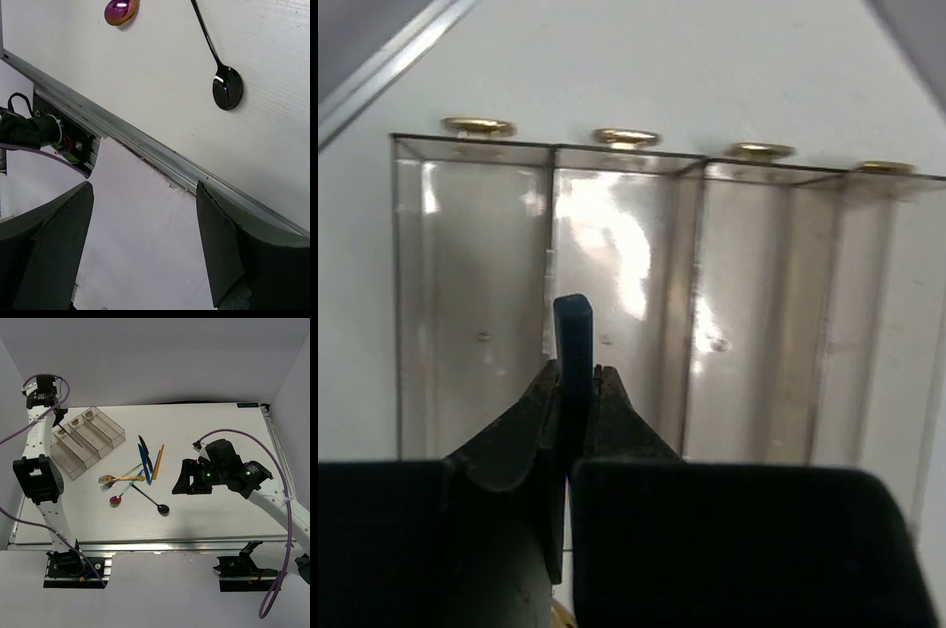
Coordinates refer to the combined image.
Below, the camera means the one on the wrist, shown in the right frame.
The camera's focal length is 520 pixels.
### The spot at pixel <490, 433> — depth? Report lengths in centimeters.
Approximately 9.0cm

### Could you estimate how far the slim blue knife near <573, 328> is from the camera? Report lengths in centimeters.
Approximately 10.3cm

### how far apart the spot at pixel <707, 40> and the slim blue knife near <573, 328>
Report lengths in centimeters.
Approximately 28.9cm

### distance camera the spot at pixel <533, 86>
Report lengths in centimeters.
Approximately 30.9cm

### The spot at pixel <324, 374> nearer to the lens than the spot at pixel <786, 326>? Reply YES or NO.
YES

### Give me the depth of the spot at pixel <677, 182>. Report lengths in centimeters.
Approximately 33.4cm

